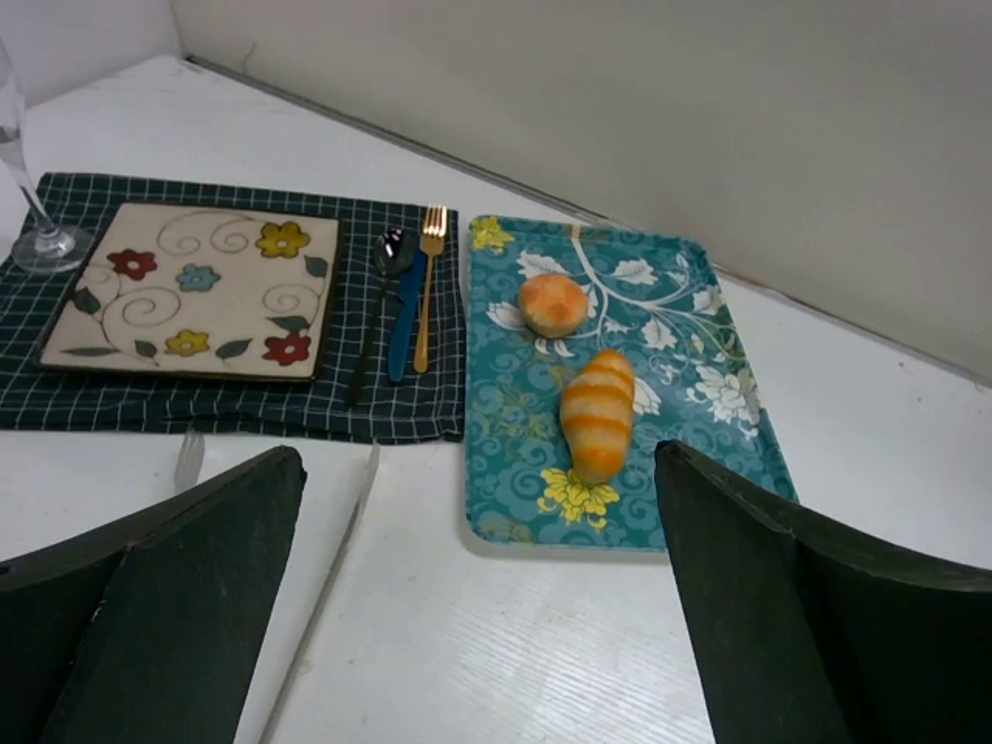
As viewed by the camera, the round bun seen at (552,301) sits, relative to the gripper fingers, on the right.
The sideways direction that takes the gripper toward the striped roll is right.
With respect to the checked placemat seen at (422,409), the striped roll is positioned to the right in the frame.
